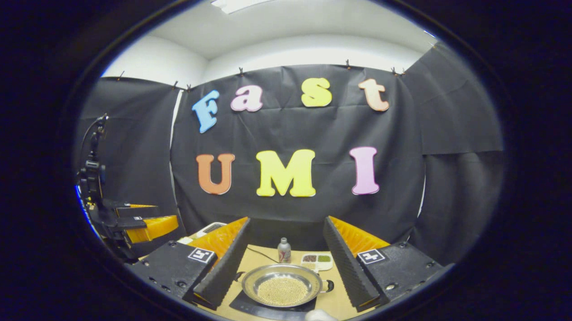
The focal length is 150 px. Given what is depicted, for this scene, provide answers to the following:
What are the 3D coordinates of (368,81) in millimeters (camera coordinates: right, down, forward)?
(589, -648, 759)

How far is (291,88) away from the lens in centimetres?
88.2

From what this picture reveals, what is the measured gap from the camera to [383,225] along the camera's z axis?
0.62 m

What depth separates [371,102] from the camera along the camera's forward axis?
2.440 feet

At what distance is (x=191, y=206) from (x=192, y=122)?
761 mm

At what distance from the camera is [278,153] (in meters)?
0.84

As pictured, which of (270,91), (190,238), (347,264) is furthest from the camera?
(270,91)

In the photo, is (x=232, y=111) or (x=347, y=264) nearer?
(x=347, y=264)

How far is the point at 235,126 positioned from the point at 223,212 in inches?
25.82

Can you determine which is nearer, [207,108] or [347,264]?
[347,264]

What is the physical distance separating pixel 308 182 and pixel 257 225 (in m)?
0.44

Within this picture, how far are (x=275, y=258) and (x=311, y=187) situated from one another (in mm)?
496

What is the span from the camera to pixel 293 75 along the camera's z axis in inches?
35.27

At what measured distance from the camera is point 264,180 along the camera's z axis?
83.1cm

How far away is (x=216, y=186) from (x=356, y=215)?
0.88 meters

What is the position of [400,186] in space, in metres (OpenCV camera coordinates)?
(0.653, 0.162, 0.617)

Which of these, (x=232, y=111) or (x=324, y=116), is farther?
(x=232, y=111)

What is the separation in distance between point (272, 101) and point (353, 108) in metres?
0.52

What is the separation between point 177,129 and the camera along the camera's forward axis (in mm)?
982

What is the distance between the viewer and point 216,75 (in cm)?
117.7

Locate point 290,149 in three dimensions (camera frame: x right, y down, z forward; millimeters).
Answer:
(25, -73, 832)

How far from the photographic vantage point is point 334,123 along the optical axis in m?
0.80

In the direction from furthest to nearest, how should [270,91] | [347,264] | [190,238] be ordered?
[270,91] > [190,238] > [347,264]
